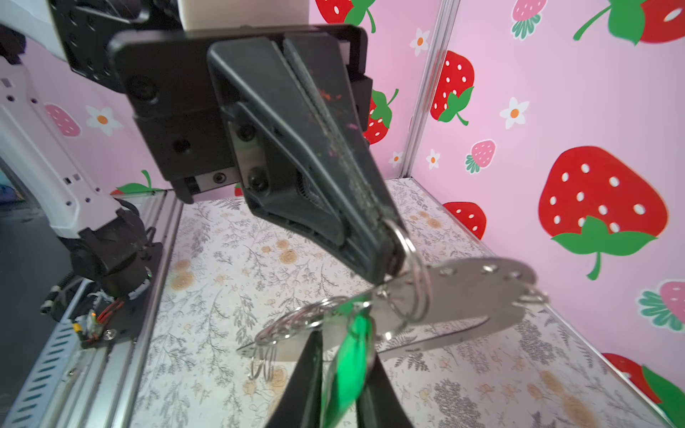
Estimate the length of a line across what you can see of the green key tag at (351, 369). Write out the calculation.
Physical span ≈ 1.2 cm
Edges: (331, 361), (366, 376)
Apparent span = √((366 - 331)² + (376 - 361)²) = 38 px
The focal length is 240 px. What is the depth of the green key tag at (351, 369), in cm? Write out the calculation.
Depth = focal length · physical span / apparent span = 240 · 1.2 / 38 = 7.6 cm
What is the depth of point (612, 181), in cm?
40.3
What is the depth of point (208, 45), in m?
0.08
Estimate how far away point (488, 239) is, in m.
0.63
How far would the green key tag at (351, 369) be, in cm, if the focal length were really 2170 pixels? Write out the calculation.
Depth = focal length · physical span / apparent span = 2170 · 1.2 / 38 = 68.5 cm
